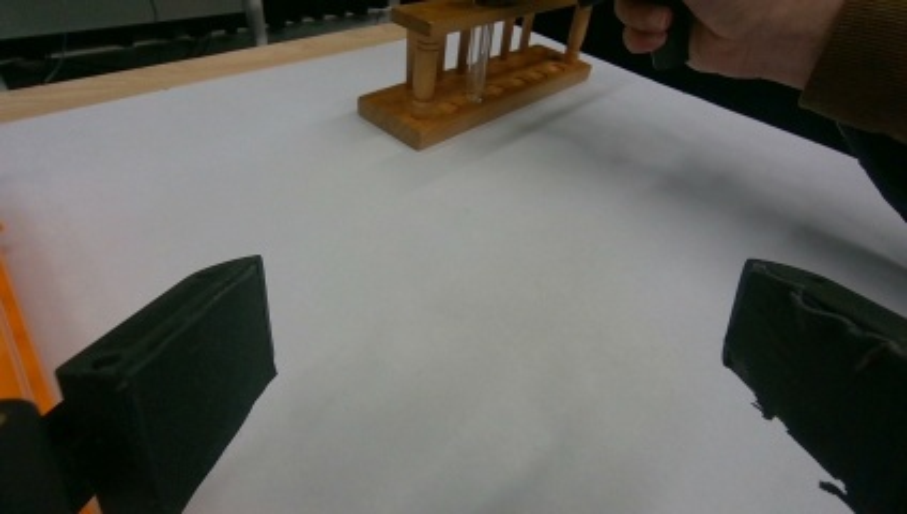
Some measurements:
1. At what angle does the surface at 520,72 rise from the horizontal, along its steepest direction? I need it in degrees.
roughly 2°
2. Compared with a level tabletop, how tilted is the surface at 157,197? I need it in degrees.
roughly 0°
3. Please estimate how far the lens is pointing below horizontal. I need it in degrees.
roughly 42°
